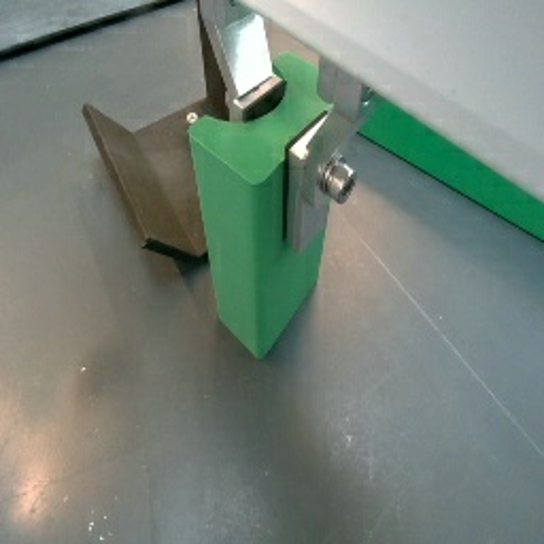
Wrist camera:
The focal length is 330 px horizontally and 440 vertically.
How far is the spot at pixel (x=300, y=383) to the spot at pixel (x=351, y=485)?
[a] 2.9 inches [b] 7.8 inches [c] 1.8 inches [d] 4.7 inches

c

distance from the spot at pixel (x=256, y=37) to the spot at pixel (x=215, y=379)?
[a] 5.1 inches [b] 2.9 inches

a

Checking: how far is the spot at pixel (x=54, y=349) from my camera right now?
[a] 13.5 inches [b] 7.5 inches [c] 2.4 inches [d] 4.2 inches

b

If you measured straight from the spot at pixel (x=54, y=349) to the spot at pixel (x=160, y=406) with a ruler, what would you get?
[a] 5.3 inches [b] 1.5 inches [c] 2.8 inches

c

